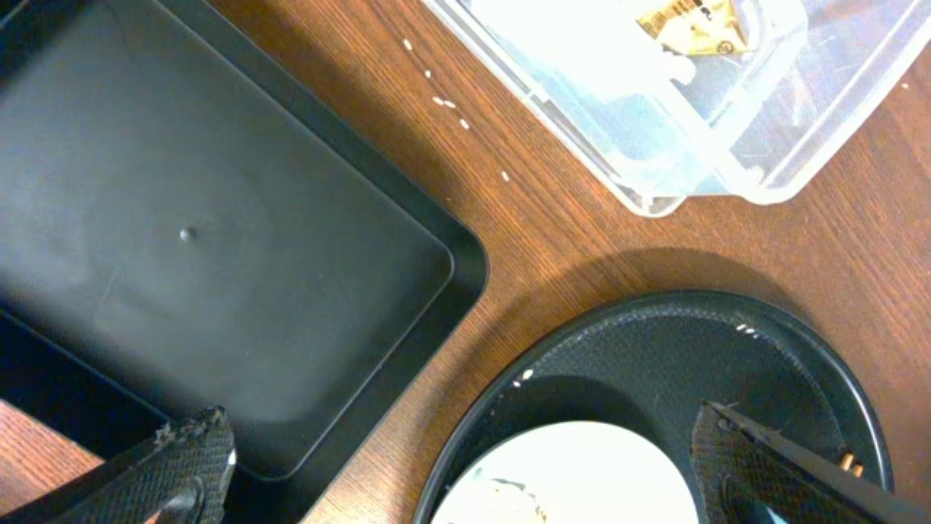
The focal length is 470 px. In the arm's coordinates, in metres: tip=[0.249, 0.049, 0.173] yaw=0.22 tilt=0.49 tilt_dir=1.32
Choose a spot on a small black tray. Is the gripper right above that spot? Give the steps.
Small black tray: pixel (240, 274)
Where the gripper would land: (390, 314)
Gap right in the picture ≈ -0.080 m
Gap up in the picture ≈ 0.023 m
Picture right, in the arm's axes = (cos(yaw), sin(yaw)) = (cos(0.22), sin(0.22)) = (0.976, 0.218)
Picture up, in the arm's axes = (-sin(yaw), cos(yaw)) = (-0.218, 0.976)
Move = gap right × picture right + gap up × picture up = -0.080 × (0.976, 0.218) + 0.023 × (-0.218, 0.976) = (-0.083, 0.005) m
Target = tip + move = (0.249, 0.049) + (-0.083, 0.005) = (0.166, 0.054) m
Distance to move = √((-0.083)² + 0.005²) = 0.083 m
Lined up (within 0.02 m)? 0.083 ≥ 0.02, so no
